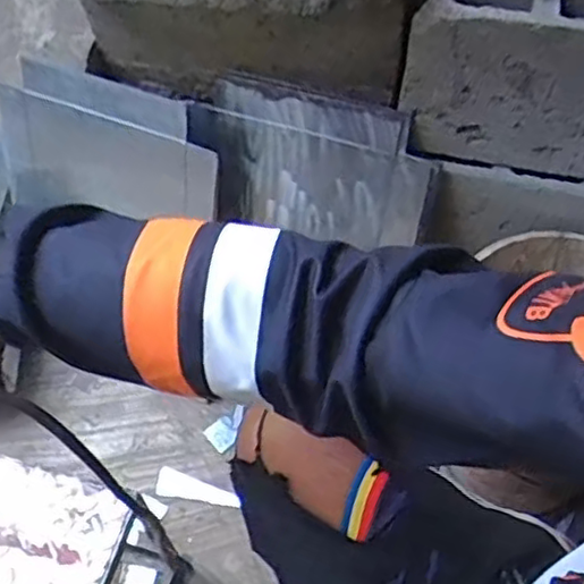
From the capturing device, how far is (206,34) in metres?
1.00

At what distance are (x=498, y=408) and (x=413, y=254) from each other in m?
0.11

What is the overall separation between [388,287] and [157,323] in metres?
0.12

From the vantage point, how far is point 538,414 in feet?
0.91

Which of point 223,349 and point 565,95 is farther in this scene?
point 565,95

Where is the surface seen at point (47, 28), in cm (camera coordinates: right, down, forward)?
(-59.0, -62.4, 188.0)

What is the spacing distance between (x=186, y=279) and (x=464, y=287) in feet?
0.45

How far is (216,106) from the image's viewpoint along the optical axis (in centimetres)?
106.2

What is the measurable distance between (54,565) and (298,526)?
0.39 m

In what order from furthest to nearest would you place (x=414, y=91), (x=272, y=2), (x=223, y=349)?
1. (x=414, y=91)
2. (x=272, y=2)
3. (x=223, y=349)

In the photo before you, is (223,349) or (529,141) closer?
(223,349)

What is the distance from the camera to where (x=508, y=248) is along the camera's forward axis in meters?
1.03

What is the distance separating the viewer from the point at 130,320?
379 mm

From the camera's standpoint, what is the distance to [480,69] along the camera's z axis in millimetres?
913

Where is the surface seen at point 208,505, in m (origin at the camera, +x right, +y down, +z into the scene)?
(-0.134, 0.341, 1.145)

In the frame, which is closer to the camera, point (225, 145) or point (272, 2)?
point (272, 2)

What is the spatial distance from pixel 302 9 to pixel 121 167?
37.9cm

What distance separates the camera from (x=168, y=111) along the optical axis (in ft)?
3.28

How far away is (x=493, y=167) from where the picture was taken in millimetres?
1016

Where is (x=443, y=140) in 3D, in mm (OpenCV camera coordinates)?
(201, -196, 1008)

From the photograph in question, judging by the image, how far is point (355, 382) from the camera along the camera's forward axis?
359 millimetres

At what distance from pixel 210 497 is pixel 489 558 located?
0.68 meters

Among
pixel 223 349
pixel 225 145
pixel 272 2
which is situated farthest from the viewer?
pixel 225 145
